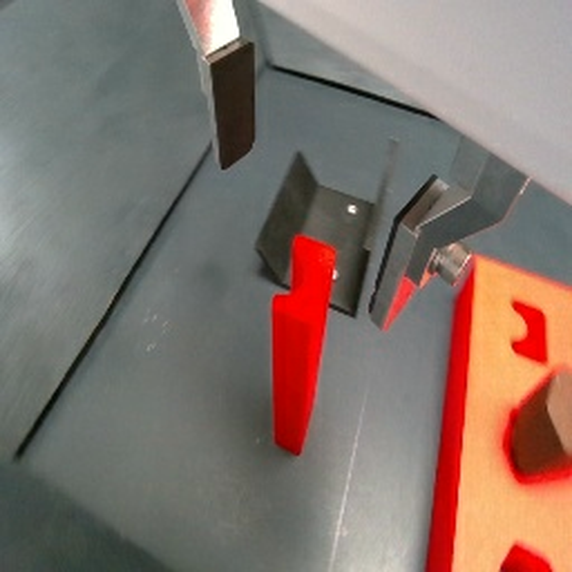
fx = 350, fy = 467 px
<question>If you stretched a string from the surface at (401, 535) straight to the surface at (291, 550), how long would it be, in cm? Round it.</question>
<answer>8</answer>
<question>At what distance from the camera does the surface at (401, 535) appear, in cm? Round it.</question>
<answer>26</answer>
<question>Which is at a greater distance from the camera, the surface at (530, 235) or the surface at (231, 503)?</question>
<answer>surface at (530, 235)</answer>
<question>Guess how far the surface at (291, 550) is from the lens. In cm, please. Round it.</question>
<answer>25</answer>
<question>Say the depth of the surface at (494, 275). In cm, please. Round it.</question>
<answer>30</answer>
